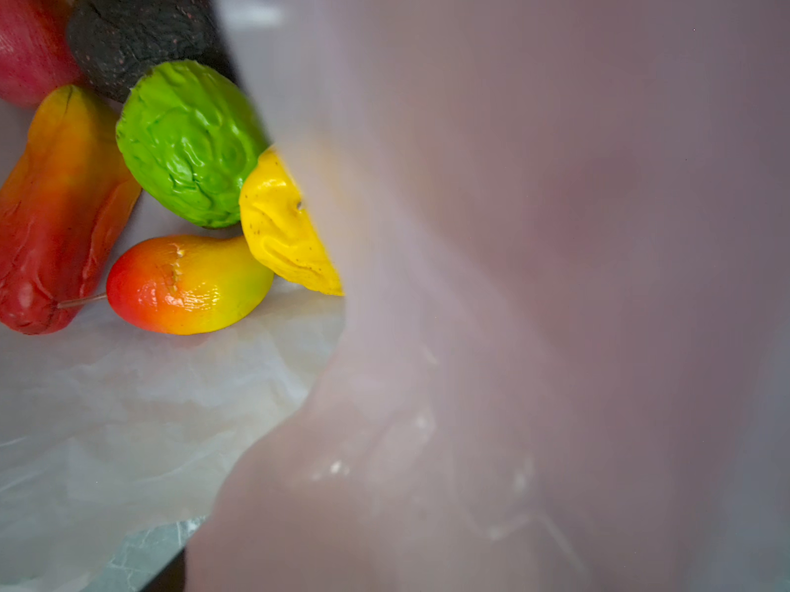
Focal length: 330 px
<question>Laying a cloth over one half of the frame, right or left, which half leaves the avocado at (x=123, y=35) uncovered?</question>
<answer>Right</answer>
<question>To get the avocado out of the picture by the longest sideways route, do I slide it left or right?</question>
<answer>Right</answer>
